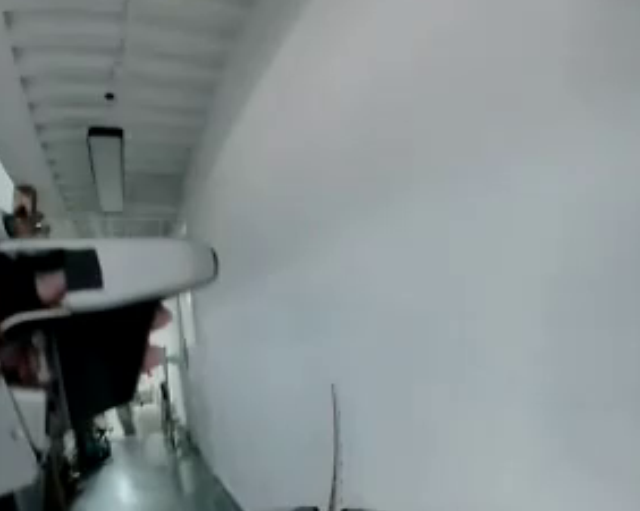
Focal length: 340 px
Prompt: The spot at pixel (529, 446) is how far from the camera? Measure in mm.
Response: 368

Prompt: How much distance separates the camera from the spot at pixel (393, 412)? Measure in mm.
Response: 612

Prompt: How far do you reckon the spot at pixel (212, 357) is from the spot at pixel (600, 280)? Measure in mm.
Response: 2073

